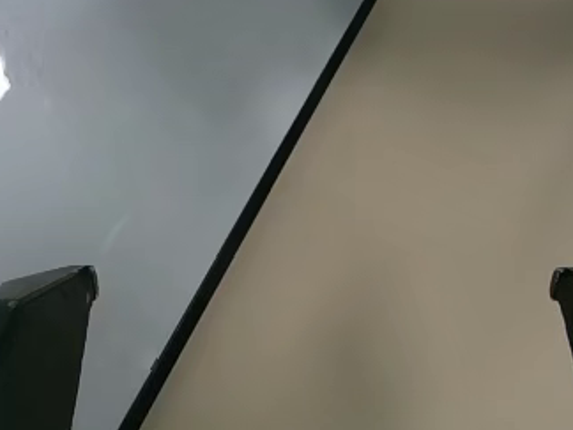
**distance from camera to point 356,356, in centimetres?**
Roughly 19.4 centimetres

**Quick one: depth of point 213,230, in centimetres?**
Roughly 19.4 centimetres

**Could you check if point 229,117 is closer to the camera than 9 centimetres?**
No

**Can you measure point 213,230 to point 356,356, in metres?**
Roughly 0.053 metres

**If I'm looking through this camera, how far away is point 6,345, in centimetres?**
Roughly 7.0 centimetres

